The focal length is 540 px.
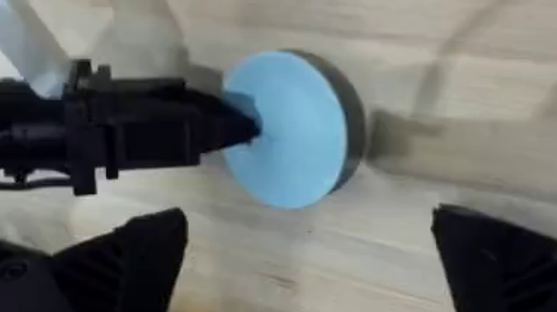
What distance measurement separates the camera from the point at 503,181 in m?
0.35

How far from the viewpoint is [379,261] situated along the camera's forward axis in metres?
0.40

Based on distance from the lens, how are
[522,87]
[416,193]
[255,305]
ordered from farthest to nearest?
[255,305]
[416,193]
[522,87]

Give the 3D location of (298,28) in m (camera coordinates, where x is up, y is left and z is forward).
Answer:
(0.090, -0.014, 0.388)

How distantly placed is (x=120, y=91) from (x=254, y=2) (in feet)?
0.38

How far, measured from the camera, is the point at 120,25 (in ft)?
1.46

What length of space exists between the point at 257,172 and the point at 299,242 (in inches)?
2.61

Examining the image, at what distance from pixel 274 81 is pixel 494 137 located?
0.15 metres

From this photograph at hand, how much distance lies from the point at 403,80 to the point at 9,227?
0.42m

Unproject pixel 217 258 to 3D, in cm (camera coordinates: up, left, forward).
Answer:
(-8.8, 5.2, 46.0)

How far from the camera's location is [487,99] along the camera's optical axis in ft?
1.14

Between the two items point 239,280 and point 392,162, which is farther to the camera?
point 239,280

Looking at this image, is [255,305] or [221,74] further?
[255,305]

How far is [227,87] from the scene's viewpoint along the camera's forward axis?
0.41 m

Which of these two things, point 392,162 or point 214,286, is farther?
point 214,286

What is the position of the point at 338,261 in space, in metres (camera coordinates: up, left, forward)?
(-0.082, -0.047, 0.414)

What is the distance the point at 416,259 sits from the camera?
0.39 metres

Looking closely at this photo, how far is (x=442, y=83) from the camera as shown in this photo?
0.36 meters

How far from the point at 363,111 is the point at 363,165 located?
1.57 inches

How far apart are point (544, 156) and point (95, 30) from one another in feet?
1.17

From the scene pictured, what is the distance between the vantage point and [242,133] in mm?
385

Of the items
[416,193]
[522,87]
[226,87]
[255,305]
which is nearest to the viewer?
[522,87]

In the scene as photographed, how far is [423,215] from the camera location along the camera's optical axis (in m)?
0.38
